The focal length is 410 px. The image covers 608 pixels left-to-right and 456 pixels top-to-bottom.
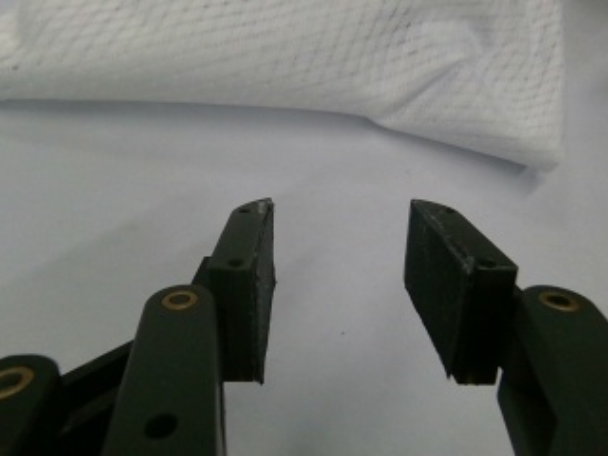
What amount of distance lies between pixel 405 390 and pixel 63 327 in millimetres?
110

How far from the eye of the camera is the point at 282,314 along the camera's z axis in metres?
0.14

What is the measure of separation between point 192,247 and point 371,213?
0.07 m

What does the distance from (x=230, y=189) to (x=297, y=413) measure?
8.0cm

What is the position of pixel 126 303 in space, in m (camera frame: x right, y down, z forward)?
(-0.056, 0.024, 0.128)

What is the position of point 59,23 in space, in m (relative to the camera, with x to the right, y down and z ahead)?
(-0.083, -0.070, 0.138)

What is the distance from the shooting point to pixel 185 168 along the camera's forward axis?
151 millimetres

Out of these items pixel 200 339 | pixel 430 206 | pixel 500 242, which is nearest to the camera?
pixel 200 339

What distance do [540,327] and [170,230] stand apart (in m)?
0.11

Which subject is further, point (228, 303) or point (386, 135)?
point (386, 135)

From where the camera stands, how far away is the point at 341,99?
0.16m

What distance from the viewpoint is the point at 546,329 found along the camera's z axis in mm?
64

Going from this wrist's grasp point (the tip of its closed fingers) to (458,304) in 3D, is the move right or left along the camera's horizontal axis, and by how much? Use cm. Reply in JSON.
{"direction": "right", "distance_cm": 2.0}

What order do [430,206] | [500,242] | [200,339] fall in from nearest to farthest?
[200,339] < [430,206] < [500,242]

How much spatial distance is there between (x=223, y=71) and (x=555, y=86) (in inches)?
5.54

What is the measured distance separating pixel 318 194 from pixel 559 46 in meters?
0.13

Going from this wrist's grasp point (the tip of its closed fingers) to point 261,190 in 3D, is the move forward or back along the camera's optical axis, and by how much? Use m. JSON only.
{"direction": "forward", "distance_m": 0.042}

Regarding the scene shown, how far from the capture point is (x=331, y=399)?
131 millimetres

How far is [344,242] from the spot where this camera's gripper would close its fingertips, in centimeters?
4.2

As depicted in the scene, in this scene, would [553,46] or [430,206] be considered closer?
[430,206]

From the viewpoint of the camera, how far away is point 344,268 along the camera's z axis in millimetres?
150

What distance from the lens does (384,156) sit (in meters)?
0.17

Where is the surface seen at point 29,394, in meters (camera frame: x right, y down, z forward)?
(-0.036, 0.022, 0.054)

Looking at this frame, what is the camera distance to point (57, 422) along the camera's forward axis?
5.7cm

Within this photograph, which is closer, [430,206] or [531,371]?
[531,371]

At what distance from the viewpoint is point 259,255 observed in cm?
8.3

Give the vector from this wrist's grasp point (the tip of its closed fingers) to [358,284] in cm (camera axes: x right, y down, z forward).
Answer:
(1.0, 1.4, 3.6)
